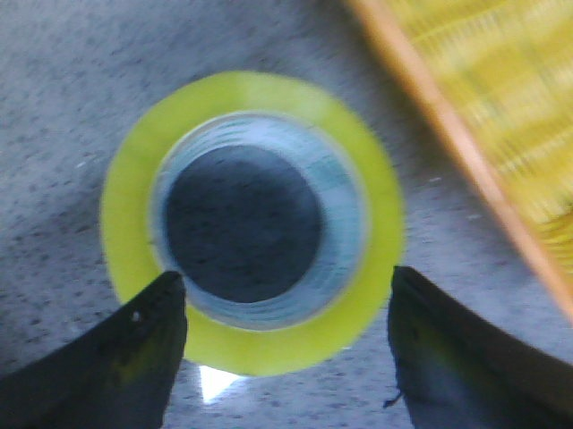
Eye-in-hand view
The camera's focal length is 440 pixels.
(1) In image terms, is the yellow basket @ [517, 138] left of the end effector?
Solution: no
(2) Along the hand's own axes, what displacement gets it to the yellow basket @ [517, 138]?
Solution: 11.9 cm right, 2.0 cm up and 12.3 cm forward
